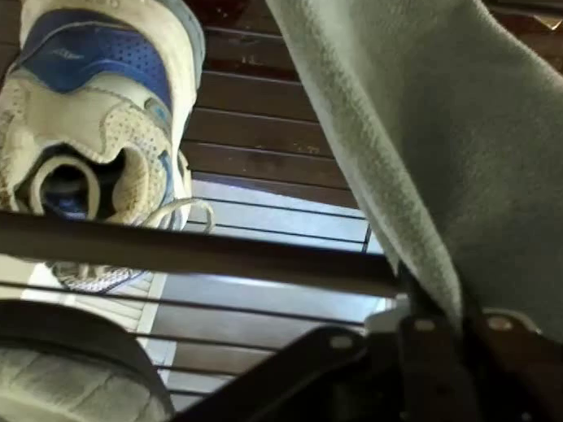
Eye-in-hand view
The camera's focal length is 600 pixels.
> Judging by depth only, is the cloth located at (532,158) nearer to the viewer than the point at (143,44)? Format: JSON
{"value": true}
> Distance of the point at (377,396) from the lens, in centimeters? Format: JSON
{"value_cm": 12.2}
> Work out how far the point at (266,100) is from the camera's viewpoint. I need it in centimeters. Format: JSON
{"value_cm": 55.0}
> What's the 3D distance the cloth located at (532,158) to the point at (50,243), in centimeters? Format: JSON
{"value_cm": 14.5}
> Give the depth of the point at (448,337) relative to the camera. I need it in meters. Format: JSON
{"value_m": 0.119}
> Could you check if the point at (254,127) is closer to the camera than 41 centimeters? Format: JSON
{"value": false}
